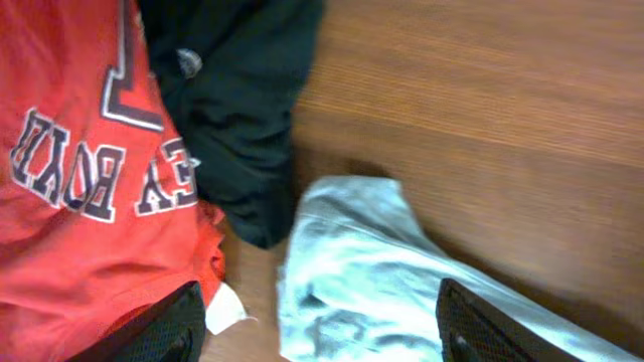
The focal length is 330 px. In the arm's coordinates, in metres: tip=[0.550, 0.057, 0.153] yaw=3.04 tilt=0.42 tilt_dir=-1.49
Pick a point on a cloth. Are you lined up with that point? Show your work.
Cloth: at (365, 269)
Going straight down, the gripper lands at: (335, 226)
Error right in the picture ≈ 0.020 m
Error up in the picture ≈ -0.030 m
Picture right, in the arm's axes = (cos(yaw), sin(yaw)) = (cos(3.04), sin(3.04)) = (-0.995, 0.101)
Picture up, in the arm's axes = (-sin(yaw), cos(yaw)) = (-0.101, -0.995)
Move = error right × picture right + error up × picture up = 0.020 × (-0.995, 0.101) + (-0.030) × (-0.101, -0.995) = (-0.017, 0.032) m
Goal = tip + move = (0.550, 0.057) + (-0.017, 0.032) = (0.533, 0.089) m
Distance to move = √((-0.017)² + 0.032²) = 0.036 m
Lined up (within 0.02 m)? 0.036 ≥ 0.02, so no
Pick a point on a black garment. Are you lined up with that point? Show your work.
Black garment: at (249, 36)
Going straight down, the gripper lands at: (335, 226)
Error right in the picture ≈ -0.056 m
Error up in the picture ≈ 0.120 m
Picture right, in the arm's axes = (cos(yaw), sin(yaw)) = (cos(3.04), sin(3.04)) = (-0.995, 0.101)
Picture up, in the arm's axes = (-sin(yaw), cos(yaw)) = (-0.101, -0.995)
Move = error right × picture right + error up × picture up = -0.056 × (-0.995, 0.101) + 0.120 × (-0.101, -0.995) = (0.044, -0.125) m
Goal = tip + move = (0.550, 0.057) + (0.044, -0.125) = (0.594, -0.068) m
Distance to move = √(0.044² + (-0.125)²) = 0.133 m
Lined up (within 0.02 m)? 0.133 ≥ 0.02, so no
